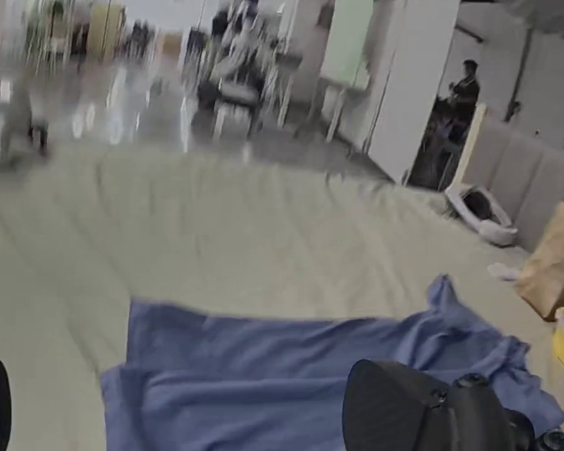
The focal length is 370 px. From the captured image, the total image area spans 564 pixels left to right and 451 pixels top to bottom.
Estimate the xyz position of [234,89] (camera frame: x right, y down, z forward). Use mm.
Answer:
(-488, -1523, 3884)

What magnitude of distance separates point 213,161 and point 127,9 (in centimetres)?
646.4

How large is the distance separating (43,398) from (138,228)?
1.152 feet

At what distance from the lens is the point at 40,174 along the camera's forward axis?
2.044 ft

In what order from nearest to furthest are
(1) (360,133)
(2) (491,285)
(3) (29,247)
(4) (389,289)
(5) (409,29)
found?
(3) (29,247)
(4) (389,289)
(2) (491,285)
(5) (409,29)
(1) (360,133)

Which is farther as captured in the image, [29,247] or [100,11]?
[100,11]

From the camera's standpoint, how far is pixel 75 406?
274 mm

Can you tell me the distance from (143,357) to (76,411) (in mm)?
94

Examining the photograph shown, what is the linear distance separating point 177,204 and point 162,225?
0.304ft

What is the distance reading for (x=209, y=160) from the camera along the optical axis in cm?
98.8

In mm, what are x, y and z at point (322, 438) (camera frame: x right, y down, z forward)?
(53, 216, 341)

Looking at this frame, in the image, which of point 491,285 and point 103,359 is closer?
point 103,359

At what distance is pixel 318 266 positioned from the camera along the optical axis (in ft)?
2.129

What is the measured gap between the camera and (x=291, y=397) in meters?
0.375

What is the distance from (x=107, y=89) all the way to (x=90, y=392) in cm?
459.3

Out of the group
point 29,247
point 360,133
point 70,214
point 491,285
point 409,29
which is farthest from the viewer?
point 360,133

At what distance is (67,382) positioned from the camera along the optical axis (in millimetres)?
292

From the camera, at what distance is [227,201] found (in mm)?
775

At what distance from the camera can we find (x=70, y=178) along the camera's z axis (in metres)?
0.653

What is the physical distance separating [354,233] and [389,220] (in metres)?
0.188

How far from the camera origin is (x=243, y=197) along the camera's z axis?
821 mm

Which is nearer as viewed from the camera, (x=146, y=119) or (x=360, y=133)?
(x=146, y=119)

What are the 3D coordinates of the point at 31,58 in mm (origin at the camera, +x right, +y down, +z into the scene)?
(-3870, -2686, 4416)
